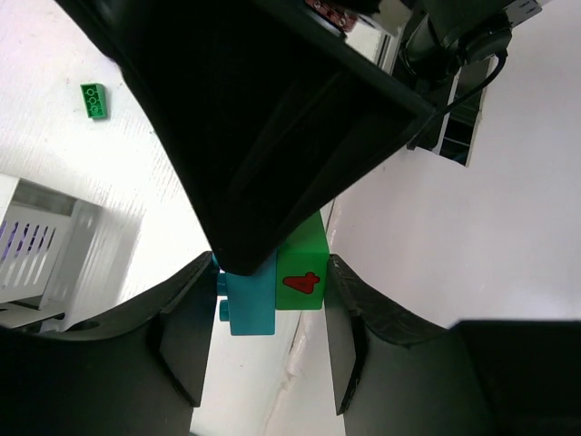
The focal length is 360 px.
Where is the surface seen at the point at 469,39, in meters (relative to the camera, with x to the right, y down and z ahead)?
(0.151, -0.147, 0.286)

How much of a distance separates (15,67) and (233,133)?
396mm

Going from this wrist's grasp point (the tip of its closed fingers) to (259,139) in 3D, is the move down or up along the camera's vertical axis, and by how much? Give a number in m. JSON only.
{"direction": "up", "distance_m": 0.037}

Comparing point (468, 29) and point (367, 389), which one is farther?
point (468, 29)

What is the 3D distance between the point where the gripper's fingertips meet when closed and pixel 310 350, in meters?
0.238

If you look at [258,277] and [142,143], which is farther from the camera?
[142,143]

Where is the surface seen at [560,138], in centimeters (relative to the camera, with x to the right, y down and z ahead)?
(32.5, -9.7, 41.3)

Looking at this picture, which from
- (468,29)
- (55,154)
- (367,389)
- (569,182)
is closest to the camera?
(367,389)

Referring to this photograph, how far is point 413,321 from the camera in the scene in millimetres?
78

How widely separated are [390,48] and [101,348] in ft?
1.406

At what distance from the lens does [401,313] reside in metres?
0.084

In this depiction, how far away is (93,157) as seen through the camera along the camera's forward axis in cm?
35.6

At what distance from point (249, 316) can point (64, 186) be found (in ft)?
0.983

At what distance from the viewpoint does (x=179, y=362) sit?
0.093 meters

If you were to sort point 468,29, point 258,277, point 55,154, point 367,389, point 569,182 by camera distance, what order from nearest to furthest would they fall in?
point 367,389 → point 258,277 → point 468,29 → point 55,154 → point 569,182

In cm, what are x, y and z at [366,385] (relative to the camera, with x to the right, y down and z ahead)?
(1.6, 3.2, 6.9)

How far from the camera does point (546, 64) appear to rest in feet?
1.380

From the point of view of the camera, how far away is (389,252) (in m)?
0.375

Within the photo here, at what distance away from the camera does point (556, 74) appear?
0.421 meters

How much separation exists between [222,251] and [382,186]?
300mm

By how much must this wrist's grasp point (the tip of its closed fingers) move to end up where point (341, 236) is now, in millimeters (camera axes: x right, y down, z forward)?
(66, -1, 221)

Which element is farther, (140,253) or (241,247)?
(140,253)

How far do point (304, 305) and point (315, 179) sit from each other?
0.063 metres

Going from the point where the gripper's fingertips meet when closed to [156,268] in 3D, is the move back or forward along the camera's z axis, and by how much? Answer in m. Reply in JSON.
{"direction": "forward", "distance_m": 0.204}

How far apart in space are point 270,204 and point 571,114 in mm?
483

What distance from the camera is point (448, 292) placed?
0.379 metres

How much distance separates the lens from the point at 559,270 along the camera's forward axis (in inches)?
15.66
